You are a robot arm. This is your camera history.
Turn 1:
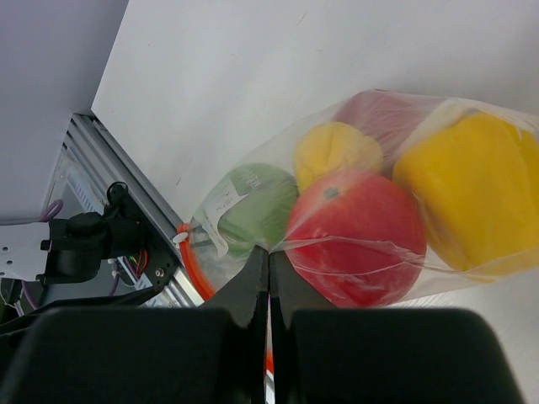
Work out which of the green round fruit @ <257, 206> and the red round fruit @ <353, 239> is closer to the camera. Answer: The red round fruit.
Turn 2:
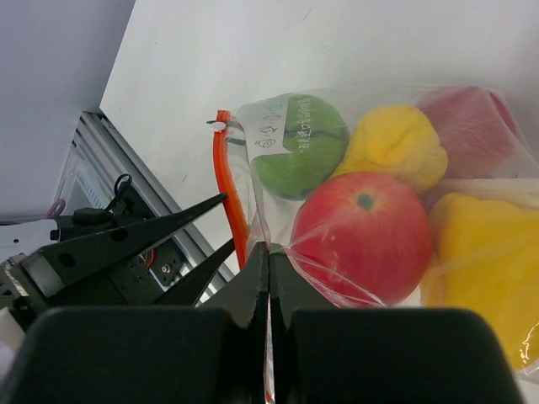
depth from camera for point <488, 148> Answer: It's about 25.8 centimeters away.
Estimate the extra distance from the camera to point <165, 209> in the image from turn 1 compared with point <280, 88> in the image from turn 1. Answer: Point <165, 209> in the image from turn 1 sits 12.7 centimeters further back.
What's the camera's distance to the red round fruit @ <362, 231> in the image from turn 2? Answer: I'd say 17.8 centimeters.
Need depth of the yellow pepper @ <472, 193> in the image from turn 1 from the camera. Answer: Depth: 21.8 centimeters.
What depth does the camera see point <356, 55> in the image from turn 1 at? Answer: 34.0 centimeters from the camera.
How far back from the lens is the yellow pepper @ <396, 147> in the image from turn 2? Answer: The depth is 21.5 centimeters.
